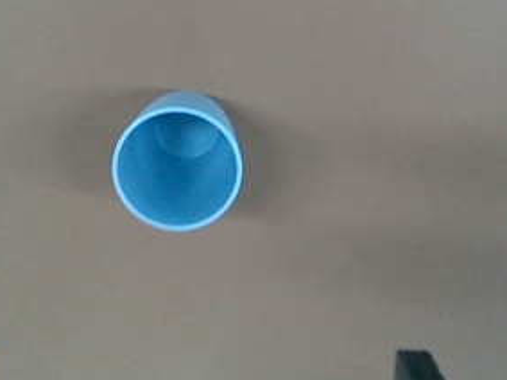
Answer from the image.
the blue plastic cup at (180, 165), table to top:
100 millimetres
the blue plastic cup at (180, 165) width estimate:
85 millimetres
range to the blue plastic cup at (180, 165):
516 millimetres
